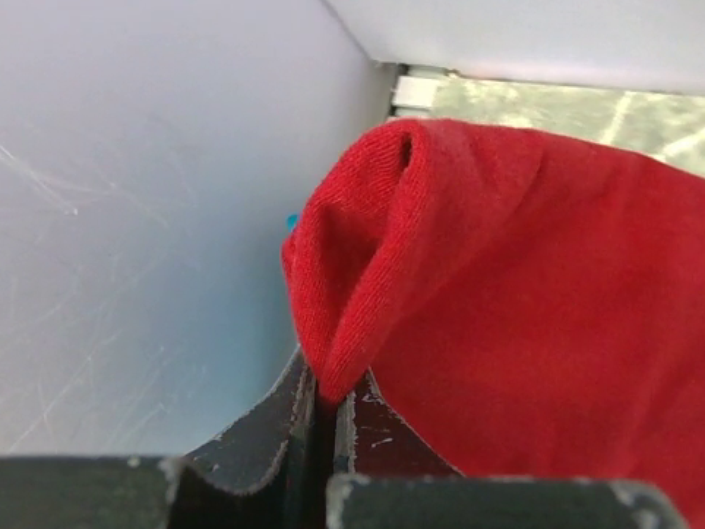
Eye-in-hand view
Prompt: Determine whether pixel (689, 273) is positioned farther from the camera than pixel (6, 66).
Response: Yes.

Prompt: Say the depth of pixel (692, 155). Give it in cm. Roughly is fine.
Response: 30 cm.

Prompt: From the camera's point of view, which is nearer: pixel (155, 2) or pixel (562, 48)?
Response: Pixel (155, 2).

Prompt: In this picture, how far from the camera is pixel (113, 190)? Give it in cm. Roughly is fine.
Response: 25 cm.

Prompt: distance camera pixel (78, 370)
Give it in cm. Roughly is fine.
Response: 25 cm.

